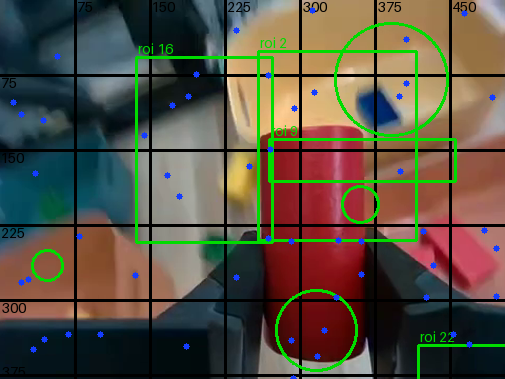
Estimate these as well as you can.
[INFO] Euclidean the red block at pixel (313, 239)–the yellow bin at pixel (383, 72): 42cm.
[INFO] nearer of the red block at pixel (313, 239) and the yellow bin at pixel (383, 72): The red block.
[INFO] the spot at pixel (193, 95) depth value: 54cm.
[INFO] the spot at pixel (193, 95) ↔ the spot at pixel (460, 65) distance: 37cm.
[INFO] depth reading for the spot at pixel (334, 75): 46cm.
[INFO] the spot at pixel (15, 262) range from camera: 38cm.
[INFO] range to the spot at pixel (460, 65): 40cm.
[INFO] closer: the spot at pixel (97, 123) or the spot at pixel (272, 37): The spot at pixel (272, 37).
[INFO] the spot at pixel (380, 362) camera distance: 7cm.
